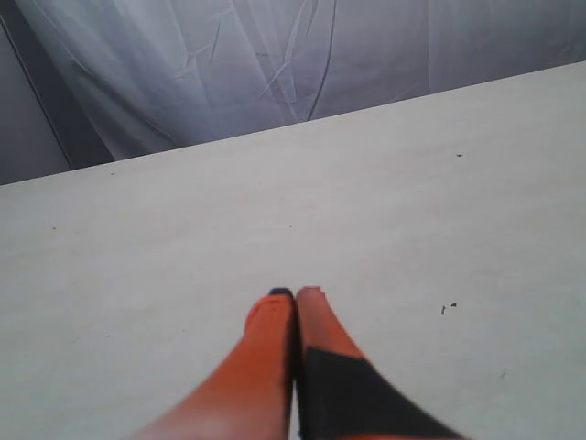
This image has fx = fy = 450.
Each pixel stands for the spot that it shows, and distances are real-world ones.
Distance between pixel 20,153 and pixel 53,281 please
51.9 cm
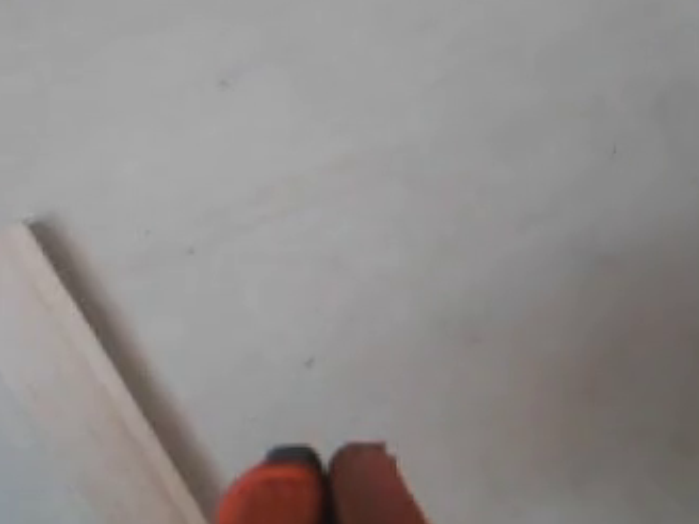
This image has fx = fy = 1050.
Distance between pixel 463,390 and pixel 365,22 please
8.2 cm
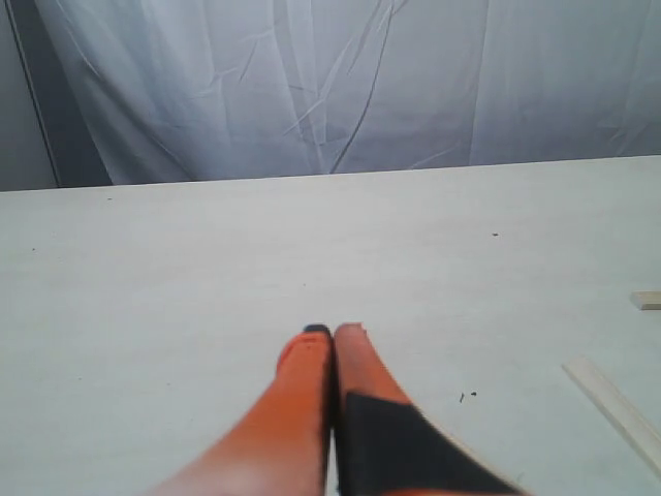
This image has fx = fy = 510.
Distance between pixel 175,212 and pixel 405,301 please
30.8 cm
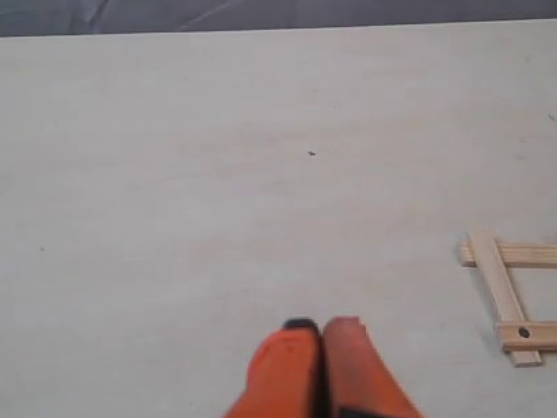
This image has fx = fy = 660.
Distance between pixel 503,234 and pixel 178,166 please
26.3 cm
